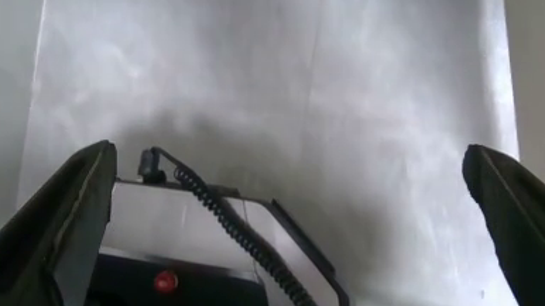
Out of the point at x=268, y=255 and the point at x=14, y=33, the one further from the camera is the point at x=14, y=33.
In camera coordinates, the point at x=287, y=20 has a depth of 824 millimeters.
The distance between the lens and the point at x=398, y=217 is 763 millimeters.
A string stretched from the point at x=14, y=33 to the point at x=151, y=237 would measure 551 millimeters.
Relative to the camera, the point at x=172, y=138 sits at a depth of 852 millimeters.
